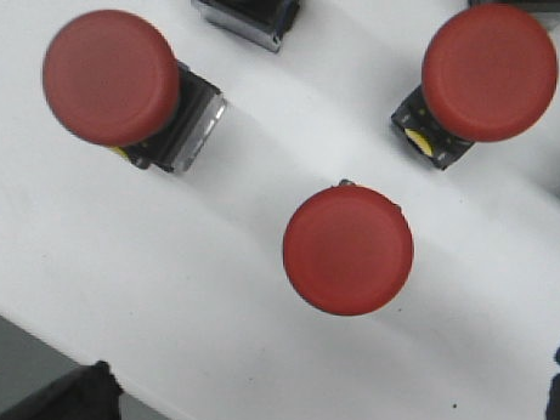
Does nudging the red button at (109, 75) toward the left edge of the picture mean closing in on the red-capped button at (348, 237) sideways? no
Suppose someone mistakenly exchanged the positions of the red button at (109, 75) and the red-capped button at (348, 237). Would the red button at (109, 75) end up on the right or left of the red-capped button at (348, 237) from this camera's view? right
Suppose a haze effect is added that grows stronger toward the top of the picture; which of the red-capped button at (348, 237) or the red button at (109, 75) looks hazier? the red button
